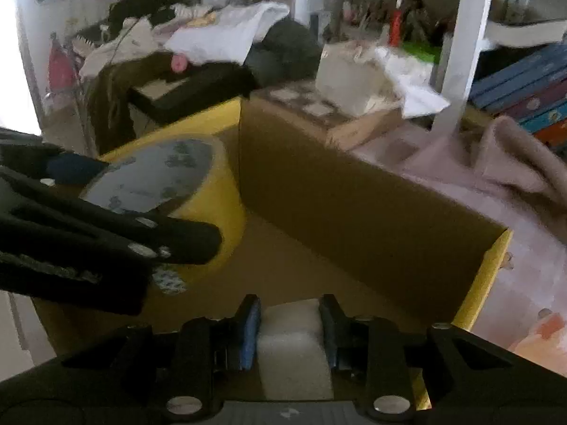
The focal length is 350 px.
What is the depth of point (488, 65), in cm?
48.7
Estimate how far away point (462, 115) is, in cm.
48.9
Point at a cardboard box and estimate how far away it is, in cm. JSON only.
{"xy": [295, 103], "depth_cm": 45.4}
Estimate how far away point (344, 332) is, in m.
0.099
